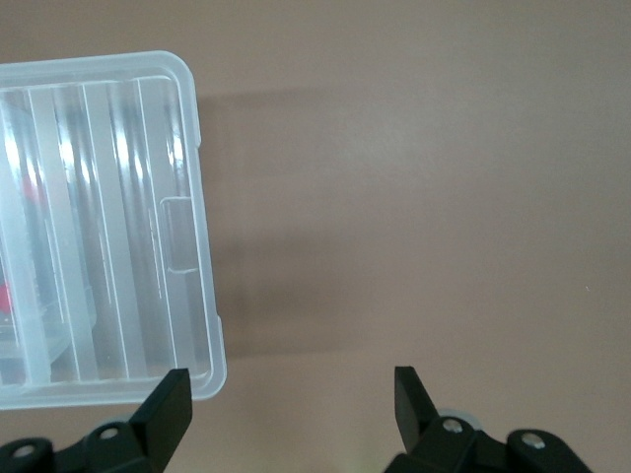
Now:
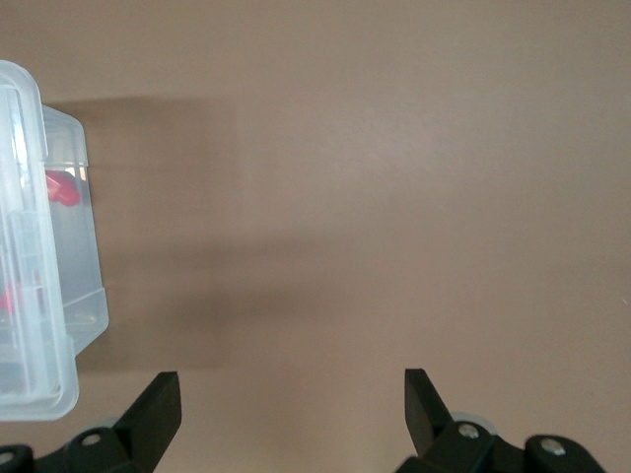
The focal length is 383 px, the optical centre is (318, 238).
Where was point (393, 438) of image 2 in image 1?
[382, 434]
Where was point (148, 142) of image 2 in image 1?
hidden
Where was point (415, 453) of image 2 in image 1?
[404, 450]
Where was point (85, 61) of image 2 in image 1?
hidden
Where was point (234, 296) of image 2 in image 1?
[226, 296]
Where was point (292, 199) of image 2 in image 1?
[281, 202]
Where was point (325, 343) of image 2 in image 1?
[315, 341]
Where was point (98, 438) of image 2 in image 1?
on the gripper
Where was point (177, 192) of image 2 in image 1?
hidden
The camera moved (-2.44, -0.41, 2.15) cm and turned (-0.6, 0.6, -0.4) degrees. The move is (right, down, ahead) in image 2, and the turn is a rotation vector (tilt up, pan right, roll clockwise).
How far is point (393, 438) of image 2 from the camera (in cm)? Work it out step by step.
Match in image 1: (382, 434)
Lens distortion: small
Corrected for the turn = (382, 434) rotated by (0.6, -0.6, 0.4) degrees = (376, 429)
Parallax in x = 376 − 393 = -17 px
Pixels from centre = 376 − 318 = 58 px
Depth = (focal length × move right − pixels from centre × move ahead) ÷ parallax = (383 × (-2.44) − 58 × 2.15) ÷ (-17) = (-934.52 − 124.7) ÷ (-17) = -1059.22 ÷ (-17) = 62.3 cm
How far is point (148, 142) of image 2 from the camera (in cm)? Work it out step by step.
Match in image 1: hidden, so can't triangulate
Depth by eye ≈ 57.3 cm
